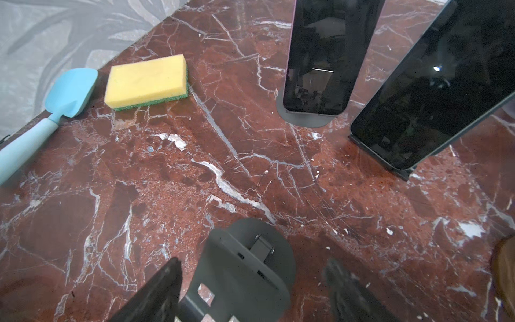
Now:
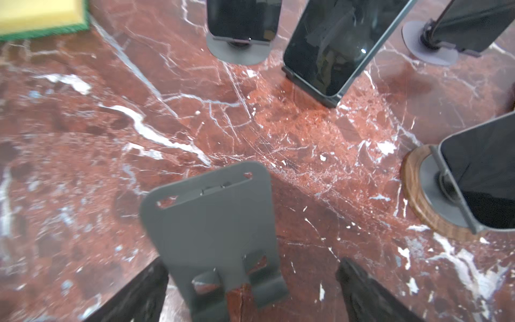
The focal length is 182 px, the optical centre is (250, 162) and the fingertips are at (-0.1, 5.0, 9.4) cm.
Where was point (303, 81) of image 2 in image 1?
[371, 151]
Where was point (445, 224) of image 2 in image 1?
out of view
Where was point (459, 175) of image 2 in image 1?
out of view
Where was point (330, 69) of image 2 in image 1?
[404, 141]
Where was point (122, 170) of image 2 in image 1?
[204, 218]
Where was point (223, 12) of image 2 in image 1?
[299, 93]
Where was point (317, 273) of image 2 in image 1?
out of view
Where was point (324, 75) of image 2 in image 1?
[396, 147]
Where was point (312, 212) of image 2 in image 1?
[376, 291]
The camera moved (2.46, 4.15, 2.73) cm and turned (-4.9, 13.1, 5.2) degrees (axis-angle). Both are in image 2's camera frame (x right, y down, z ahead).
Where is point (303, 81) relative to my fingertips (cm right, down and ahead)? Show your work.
Match in image 1: (371, 151)
Lens distortion: small, but non-square pixels can throw off triangulation
Depth ≈ 19.6 cm
Right of the camera ≈ 5.7 cm
Down from the camera ≈ -8.2 cm
From the fingertips = (right, down, depth) − fingertips = (5.7, -8.2, 19.6) − (-0.1, 5.0, 9.4) = (5.8, -13.2, 10.2) cm
If I closed now, would that point be between the fingertips? no
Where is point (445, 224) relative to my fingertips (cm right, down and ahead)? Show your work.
Match in image 1: out of view, so can't triangulate
Depth ≈ 17.1 cm
Right of the camera ≈ 18.4 cm
Down from the camera ≈ 5.5 cm
From the fingertips = (right, down, depth) − fingertips = (18.4, 5.5, 17.1) − (-0.1, 5.0, 9.4) = (18.5, 0.5, 7.7) cm
If I closed now, would that point be between the fingertips? no
